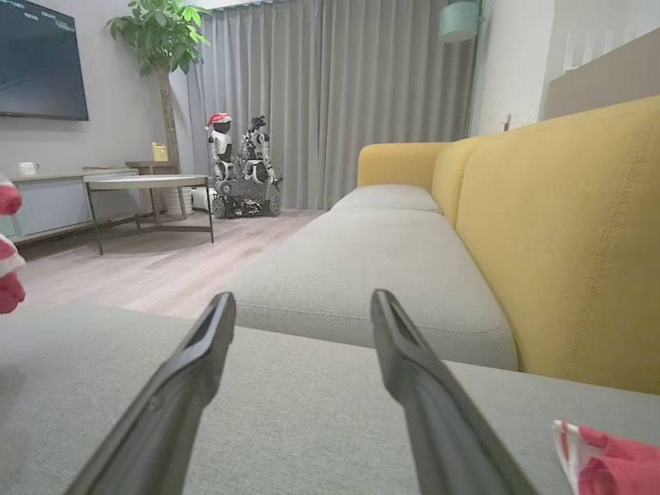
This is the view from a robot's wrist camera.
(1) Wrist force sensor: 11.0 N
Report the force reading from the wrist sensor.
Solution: 11.0 N
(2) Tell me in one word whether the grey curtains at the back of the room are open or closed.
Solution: Closed
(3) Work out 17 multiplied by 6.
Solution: 102
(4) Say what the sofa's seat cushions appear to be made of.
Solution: Woven fabric over padding
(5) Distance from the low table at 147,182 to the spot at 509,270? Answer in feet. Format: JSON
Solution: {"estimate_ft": 6.4}
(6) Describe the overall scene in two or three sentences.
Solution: This is a living room seen from low over a sofa with grey seats and a yellow backrest, with two dark gripper fingers in the foreground. Across a pale floor there is a round-topped low table, a TV on the wall, a tall leafy plant and some robots in front of long curtains. Bits of red and white cloth show at the left and right edges.
